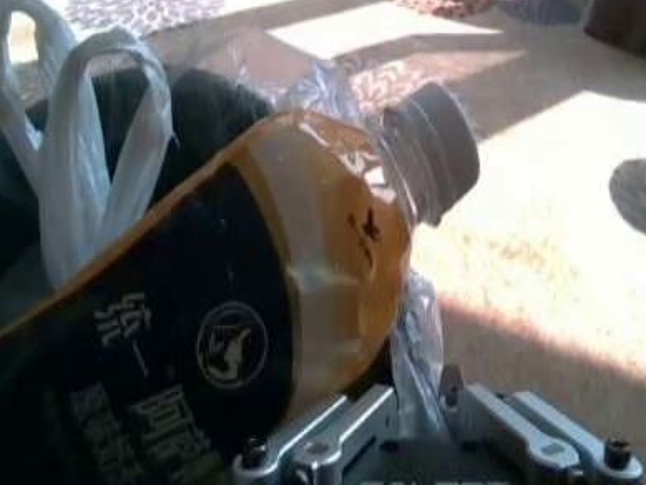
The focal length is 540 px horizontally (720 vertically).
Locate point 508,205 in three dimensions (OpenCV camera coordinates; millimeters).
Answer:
(281, -42, 789)

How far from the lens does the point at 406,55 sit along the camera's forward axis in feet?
3.728

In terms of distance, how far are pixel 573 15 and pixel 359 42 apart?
58.5 centimetres

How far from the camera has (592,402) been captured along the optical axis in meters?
0.558

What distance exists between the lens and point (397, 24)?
1250 millimetres

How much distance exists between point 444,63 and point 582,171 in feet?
1.203

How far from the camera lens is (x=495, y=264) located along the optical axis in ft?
2.301

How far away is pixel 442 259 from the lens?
2.327 feet

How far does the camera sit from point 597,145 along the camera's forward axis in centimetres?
89.6

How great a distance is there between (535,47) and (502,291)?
2.230ft

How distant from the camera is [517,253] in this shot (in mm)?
717

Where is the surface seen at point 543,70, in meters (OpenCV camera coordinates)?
(0.470, -0.274, 1.092)

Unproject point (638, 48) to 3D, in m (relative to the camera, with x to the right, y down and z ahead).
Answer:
(0.740, -0.340, 1.173)

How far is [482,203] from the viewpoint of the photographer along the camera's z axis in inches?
31.02

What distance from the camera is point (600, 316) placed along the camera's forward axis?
2.090 ft

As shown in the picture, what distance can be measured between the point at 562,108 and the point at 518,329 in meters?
0.498
